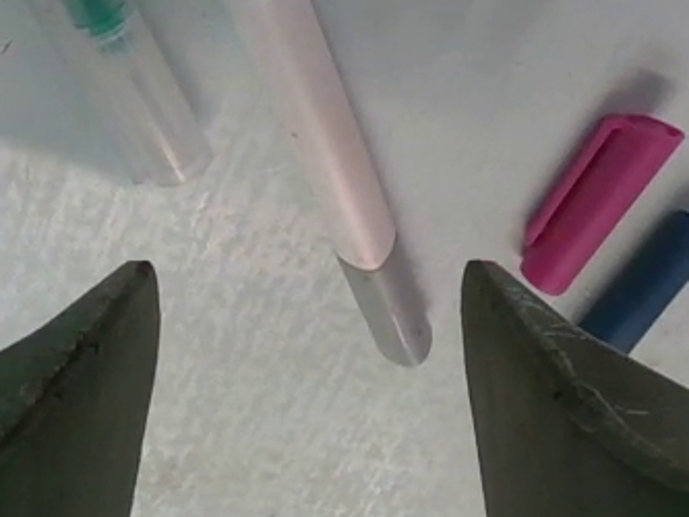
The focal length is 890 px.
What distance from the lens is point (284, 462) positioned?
216 millimetres

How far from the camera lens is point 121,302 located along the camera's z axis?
121mm

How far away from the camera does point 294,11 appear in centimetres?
14.7

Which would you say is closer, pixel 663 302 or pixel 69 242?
pixel 69 242

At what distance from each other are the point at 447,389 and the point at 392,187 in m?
0.061

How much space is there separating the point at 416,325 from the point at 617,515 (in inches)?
5.15

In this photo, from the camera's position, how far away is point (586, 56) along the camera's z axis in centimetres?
16.7

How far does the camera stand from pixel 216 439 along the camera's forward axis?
206 millimetres

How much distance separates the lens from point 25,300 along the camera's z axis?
0.560 ft

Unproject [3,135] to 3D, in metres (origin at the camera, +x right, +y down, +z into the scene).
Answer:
(-0.058, -0.021, 0.149)

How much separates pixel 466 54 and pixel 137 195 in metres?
0.066

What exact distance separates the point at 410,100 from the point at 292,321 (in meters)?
0.055

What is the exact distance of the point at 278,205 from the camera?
171 mm

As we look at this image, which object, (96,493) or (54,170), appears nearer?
(96,493)

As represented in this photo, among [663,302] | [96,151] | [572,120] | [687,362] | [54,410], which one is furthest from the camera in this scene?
[687,362]

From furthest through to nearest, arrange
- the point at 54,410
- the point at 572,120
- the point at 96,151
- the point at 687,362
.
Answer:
the point at 687,362 → the point at 572,120 → the point at 96,151 → the point at 54,410

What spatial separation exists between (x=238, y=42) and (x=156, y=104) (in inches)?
0.70

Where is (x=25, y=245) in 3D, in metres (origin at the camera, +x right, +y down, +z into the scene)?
(-0.059, -0.003, 0.164)

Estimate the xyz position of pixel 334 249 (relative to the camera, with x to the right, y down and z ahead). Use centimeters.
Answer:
(-0.2, -0.2, 18.0)

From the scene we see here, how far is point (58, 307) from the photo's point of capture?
6.82 inches

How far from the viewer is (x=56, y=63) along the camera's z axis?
14.3cm

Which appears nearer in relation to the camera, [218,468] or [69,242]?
[69,242]

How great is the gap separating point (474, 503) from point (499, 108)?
0.119 m
